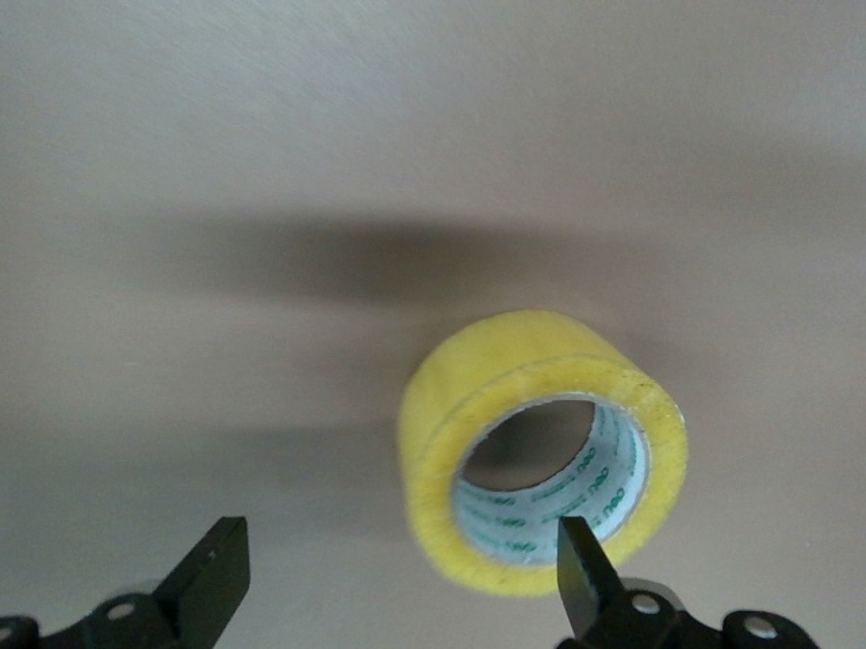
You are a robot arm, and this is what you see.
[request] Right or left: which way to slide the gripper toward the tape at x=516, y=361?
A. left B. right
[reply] B
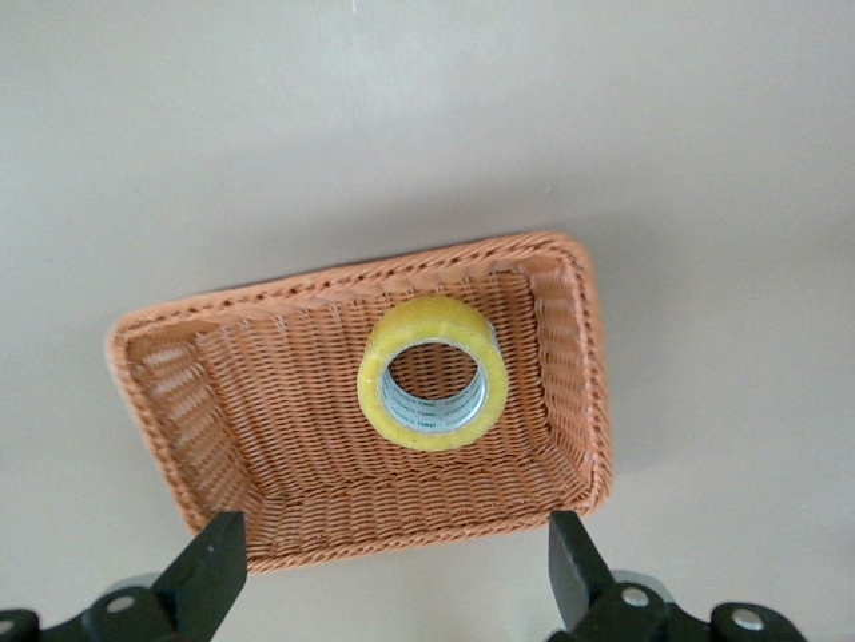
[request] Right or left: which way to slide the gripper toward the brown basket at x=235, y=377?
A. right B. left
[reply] B
